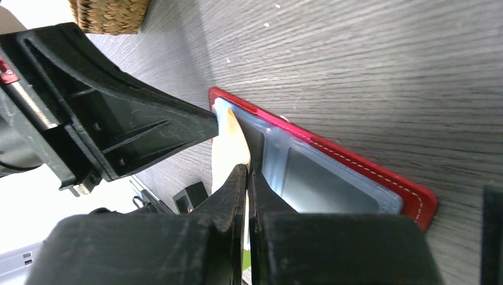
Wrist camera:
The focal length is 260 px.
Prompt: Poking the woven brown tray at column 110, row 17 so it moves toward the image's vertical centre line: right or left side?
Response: Left.

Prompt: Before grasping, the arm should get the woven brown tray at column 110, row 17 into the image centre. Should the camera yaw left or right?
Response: Left.

